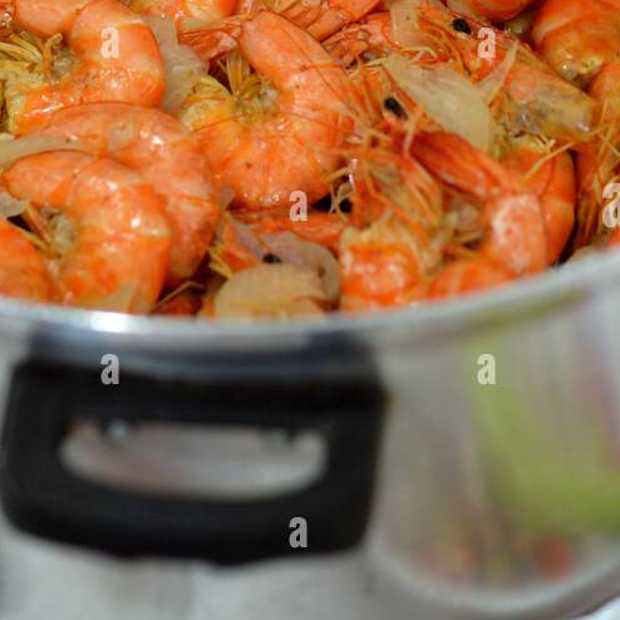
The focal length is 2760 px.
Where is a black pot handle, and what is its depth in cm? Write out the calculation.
Pixel: (171, 511)
Opposite edges: (0, 458), (374, 466)
Apparent size = √((374 - 0)² + (466 - 458)²) = 374 px
Actual size ≈ 8.5 cm
Distance = focal length · actual size / apparent size = 2760 · 8.5 / 374 = 62.7 cm
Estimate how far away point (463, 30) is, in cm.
82.4
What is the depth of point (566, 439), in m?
0.65
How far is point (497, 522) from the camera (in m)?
0.65
